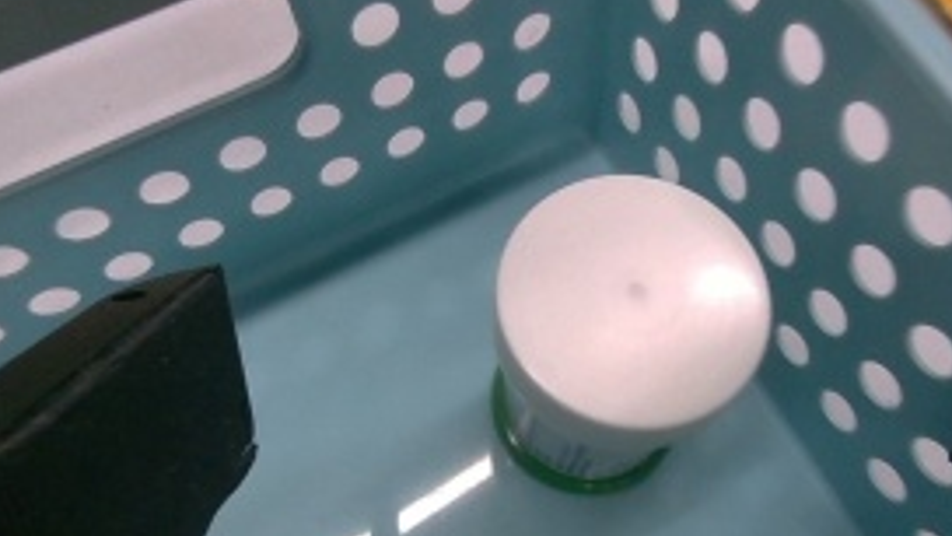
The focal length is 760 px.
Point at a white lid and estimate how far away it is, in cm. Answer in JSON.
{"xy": [635, 324], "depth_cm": 10.8}
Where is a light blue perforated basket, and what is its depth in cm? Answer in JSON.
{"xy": [901, 197], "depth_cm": 10.5}
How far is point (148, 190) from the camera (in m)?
0.13
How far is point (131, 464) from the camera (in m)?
0.07
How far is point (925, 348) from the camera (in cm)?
11.4
